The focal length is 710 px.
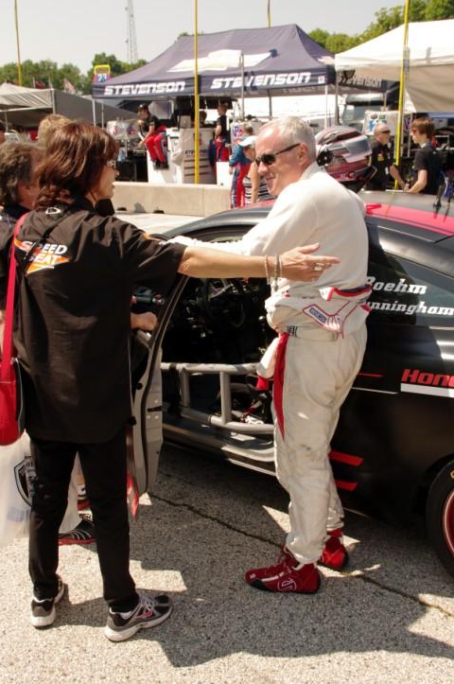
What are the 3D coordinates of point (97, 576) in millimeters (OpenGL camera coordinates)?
(-571, -1037, -3131)

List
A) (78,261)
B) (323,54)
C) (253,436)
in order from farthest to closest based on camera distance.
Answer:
(323,54), (253,436), (78,261)

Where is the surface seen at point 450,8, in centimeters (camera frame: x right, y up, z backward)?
(2176, 3239, -6854)

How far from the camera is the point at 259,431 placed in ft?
11.2

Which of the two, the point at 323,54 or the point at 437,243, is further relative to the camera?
the point at 323,54

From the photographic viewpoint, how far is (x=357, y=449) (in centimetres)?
297

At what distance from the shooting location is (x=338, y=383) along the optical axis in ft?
9.10

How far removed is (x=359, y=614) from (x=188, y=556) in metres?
0.84

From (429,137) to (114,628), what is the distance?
7194 millimetres

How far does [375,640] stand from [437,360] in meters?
1.08

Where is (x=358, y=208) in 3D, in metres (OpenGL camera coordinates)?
(0.51, 0.51, -2.72)

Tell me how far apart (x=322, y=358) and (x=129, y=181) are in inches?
646

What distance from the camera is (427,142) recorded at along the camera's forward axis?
828 cm

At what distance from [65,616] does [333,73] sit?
49.8 feet

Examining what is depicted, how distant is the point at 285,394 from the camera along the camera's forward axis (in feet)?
9.28

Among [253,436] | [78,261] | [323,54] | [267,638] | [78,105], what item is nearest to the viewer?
[78,261]

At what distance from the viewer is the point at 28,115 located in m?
22.1

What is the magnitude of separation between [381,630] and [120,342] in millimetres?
1485

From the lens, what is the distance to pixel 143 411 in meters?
3.03

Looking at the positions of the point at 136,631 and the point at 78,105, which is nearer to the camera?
the point at 136,631

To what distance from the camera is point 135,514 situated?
2.91 meters

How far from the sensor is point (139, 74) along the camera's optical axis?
1903 cm

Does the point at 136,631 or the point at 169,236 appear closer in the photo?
the point at 136,631
